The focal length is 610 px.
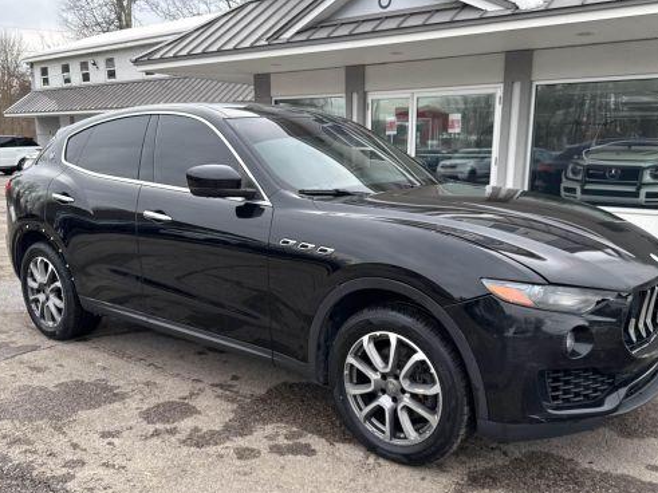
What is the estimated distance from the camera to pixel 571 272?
2567mm

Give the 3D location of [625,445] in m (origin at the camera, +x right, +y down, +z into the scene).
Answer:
(1.56, 1.05, 3.06)

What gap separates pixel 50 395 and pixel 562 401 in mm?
3053

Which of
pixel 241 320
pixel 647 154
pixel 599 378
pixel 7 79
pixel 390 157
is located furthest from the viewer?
pixel 7 79

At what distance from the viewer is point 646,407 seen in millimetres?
3499

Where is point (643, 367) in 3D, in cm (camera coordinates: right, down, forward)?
(146, 56, 271)

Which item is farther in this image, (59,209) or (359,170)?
(59,209)

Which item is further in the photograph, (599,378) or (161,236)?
(161,236)

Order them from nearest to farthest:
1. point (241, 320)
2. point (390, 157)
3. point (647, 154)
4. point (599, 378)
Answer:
1. point (599, 378)
2. point (241, 320)
3. point (390, 157)
4. point (647, 154)

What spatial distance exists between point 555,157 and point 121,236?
7.27 m

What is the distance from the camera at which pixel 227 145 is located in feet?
12.0

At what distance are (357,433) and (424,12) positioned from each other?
7412 mm

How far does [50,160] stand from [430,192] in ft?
10.2

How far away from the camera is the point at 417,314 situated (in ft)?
9.27

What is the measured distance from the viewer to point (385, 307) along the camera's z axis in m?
2.93

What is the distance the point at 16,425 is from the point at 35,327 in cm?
197

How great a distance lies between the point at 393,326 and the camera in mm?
2831

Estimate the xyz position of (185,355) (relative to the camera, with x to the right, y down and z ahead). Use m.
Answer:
(-1.06, 0.81, 4.54)

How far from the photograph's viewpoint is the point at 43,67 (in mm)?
32348

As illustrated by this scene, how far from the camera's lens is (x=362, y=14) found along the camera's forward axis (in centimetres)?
985

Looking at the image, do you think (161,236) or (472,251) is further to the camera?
(161,236)

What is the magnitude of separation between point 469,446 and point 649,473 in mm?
865

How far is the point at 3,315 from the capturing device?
574 cm
